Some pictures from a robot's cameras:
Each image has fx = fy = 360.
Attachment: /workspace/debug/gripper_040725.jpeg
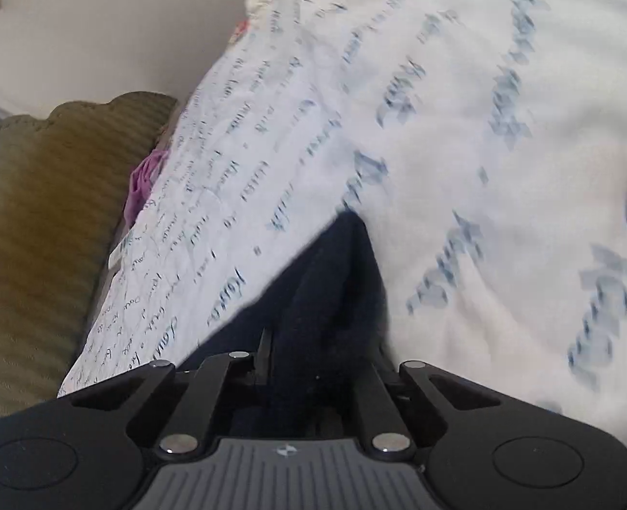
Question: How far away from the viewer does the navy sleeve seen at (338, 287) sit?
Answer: 0.128 m

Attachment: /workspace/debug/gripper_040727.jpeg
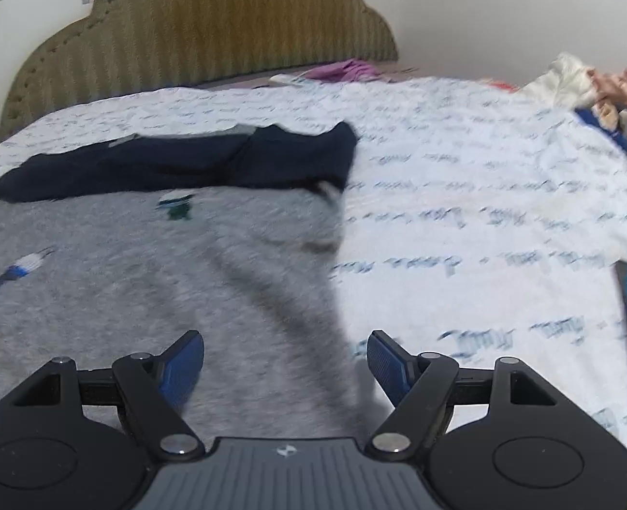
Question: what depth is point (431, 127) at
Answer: 0.505 m

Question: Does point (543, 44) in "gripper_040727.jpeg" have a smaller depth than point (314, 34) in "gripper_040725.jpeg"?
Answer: no

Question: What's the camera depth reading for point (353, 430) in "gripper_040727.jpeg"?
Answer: 0.136 m

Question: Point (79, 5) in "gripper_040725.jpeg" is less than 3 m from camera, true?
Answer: yes

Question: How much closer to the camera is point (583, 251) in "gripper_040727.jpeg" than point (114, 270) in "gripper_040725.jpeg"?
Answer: 0.654 m

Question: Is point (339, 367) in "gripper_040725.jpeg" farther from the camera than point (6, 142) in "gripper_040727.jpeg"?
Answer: no

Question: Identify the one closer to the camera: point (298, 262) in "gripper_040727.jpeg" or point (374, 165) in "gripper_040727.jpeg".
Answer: point (298, 262) in "gripper_040727.jpeg"

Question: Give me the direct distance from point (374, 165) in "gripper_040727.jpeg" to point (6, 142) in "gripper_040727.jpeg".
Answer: 0.786 m

